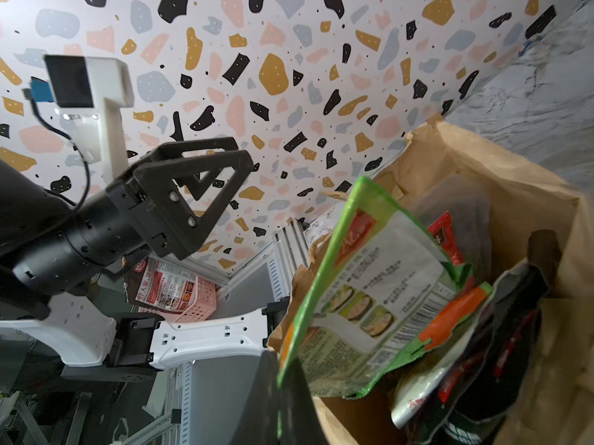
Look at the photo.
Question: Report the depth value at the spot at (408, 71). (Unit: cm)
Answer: About 53.7 cm.

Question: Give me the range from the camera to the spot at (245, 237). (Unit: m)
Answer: About 0.708 m.

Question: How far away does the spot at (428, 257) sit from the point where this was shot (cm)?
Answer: About 11.9 cm.

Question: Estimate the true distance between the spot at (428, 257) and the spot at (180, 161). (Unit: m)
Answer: About 0.155 m.

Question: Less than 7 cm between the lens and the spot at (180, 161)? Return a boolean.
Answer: False

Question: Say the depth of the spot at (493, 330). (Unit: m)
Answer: About 0.178 m.

